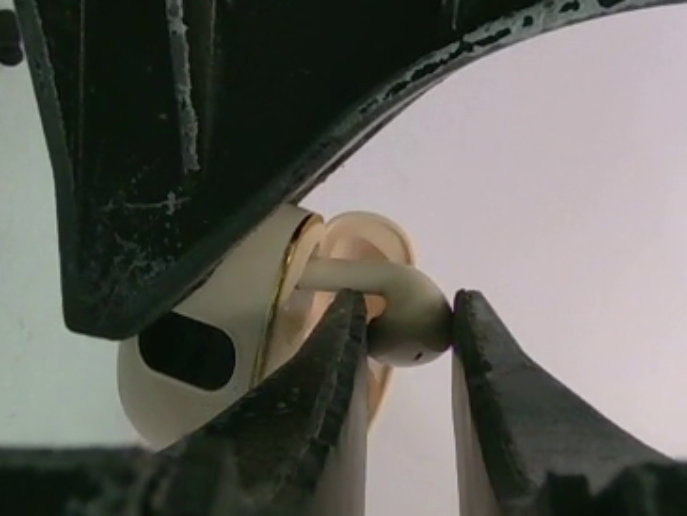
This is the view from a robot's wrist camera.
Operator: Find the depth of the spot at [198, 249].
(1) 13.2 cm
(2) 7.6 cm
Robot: (1) 13.2 cm
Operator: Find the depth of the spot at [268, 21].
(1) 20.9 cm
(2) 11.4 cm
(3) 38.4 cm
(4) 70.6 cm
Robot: (2) 11.4 cm
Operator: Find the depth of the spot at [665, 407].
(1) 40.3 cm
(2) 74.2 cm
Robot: (2) 74.2 cm
